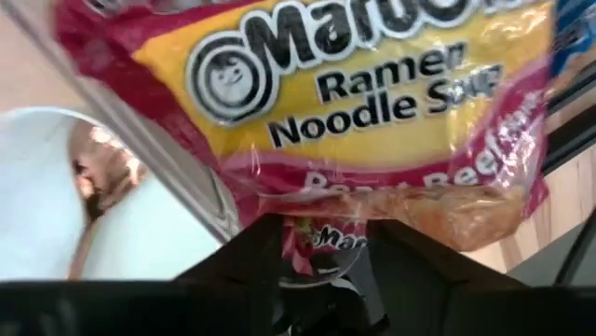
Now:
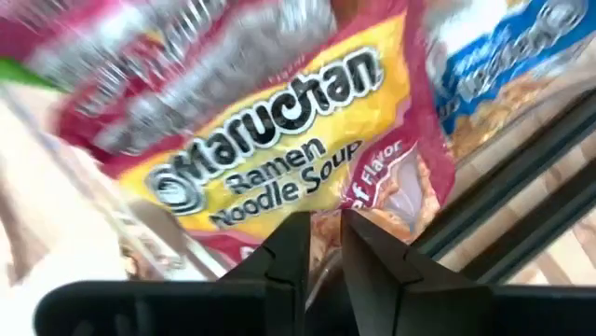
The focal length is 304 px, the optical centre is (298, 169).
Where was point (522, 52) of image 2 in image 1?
out of view
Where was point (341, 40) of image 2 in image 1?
out of view
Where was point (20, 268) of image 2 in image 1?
out of view
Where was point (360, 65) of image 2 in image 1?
out of view
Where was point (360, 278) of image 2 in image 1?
on the gripper
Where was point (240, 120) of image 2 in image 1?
out of view
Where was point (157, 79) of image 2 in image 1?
out of view
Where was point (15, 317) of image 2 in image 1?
out of view
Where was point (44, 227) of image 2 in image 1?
out of view
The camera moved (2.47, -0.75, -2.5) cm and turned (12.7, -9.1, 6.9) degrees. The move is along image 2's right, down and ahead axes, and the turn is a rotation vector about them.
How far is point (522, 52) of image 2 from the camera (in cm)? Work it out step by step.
In image 1: out of view, so can't triangulate
Estimated depth ≈ 12.0 cm
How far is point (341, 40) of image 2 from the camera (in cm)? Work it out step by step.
In image 1: out of view, so can't triangulate
Estimated depth ≈ 8.6 cm
